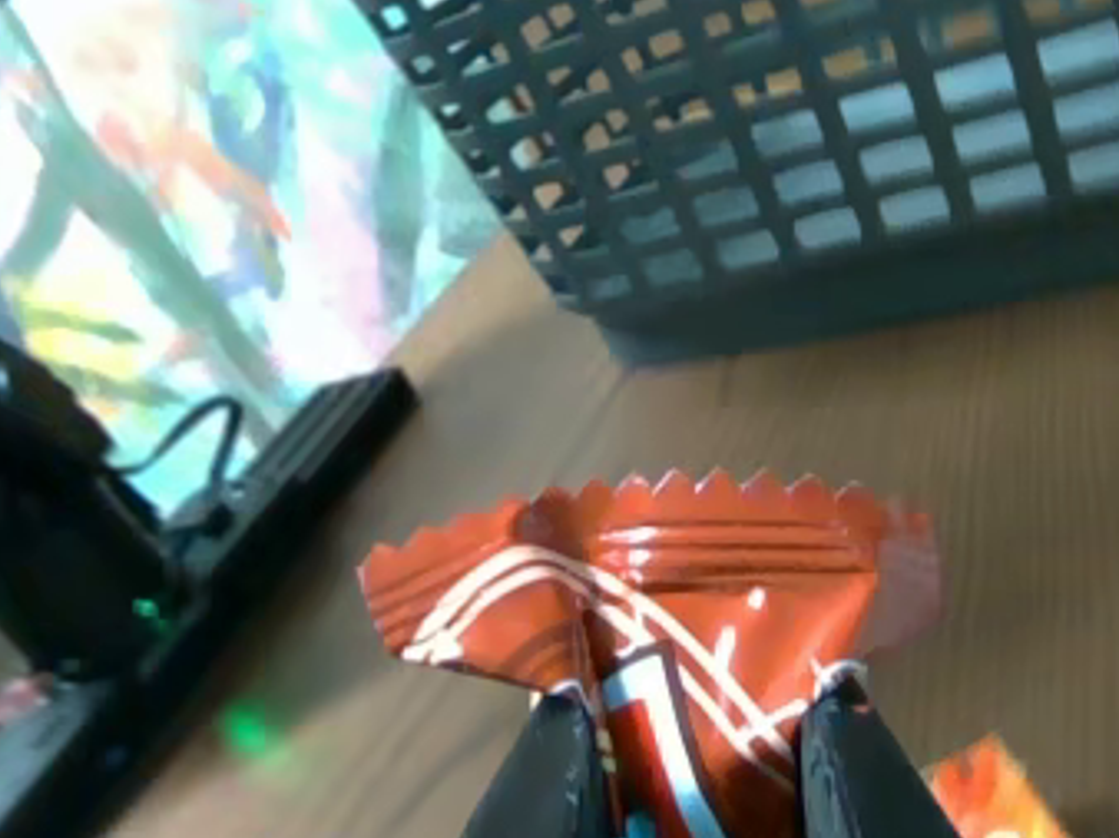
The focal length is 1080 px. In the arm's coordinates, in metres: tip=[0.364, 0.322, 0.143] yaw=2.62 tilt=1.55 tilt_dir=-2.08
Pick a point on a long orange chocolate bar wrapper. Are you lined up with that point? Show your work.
Long orange chocolate bar wrapper: at (670, 597)
Going straight down, the gripper lands at: (676, 757)
Error right in the picture ≈ 0.004 m
Error up in the picture ≈ 0.005 m
Picture right, in the arm's axes = (cos(yaw), sin(yaw)) = (cos(2.62), sin(2.62)) = (-0.867, 0.498)
Picture up, in the arm's axes = (-sin(yaw), cos(yaw)) = (-0.498, -0.867)
Move = error right · picture right + error up · picture up = 0.004 · (-0.867, 0.498) + 0.005 · (-0.498, -0.867) = (-0.006, -0.002) m
Target = tip + move = (0.364, 0.322) + (-0.006, -0.002) = (0.358, 0.320) m
Distance to move = √((-0.006)² + (-0.002)²) = 0.006 m
Lined up (within 0.02 m)? 0.006 < 0.02, so yes
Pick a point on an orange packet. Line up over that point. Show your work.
Orange packet: at (1014, 836)
Going straight down, the gripper lands at: (676, 757)
Error right in the picture ≈ 0.026 m
Error up in the picture ≈ 0.077 m (as if seen from straight overhead; perspective puts the point's pixel below the landing spot)
Picture right, in the arm's axes = (cos(yaw), sin(yaw)) = (cos(2.62), sin(2.62)) = (-0.867, 0.498)
Picture up, in the arm's axes = (-sin(yaw), cos(yaw)) = (-0.498, -0.867)
Move = error right · picture right + error up · picture up = 0.026 · (-0.867, 0.498) + 0.077 · (-0.498, -0.867) = (-0.061, -0.054) m
Target = tip + move = (0.364, 0.322) + (-0.061, -0.054) = (0.303, 0.268) m
Distance to move = √((-0.061)² + (-0.054)²) = 0.081 m
Lined up to begin with (within 0.02 m)? 0.081 ≥ 0.02, so no
